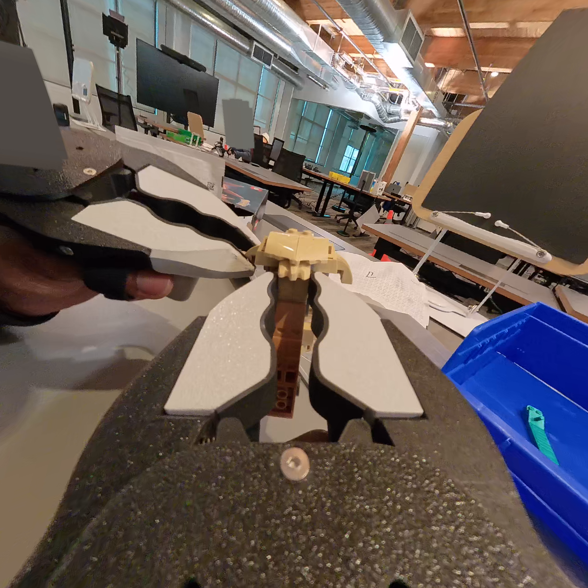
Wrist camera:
how much further is the large black monitor located at (175, 82) than the spot at (125, 239) from the cam
In cm, please.
Answer: 411.5 cm
Next, the distance between the large black monitor located at (175, 82) and the open blue bin located at (522, 375). In cm, please.
Answer: 589.2 cm
Work out how far the spot at (439, 178) is from the camera's viewpoint. In cm, please.
Answer: 53.9 cm
How far is the spot at (125, 239) from the spot at (527, 44)? In cm, please.
Answer: 625.7 cm
Hey, which is nearer the camera, the spot at (208, 293) or the open blue bin located at (522, 375)?
Answer: the spot at (208, 293)
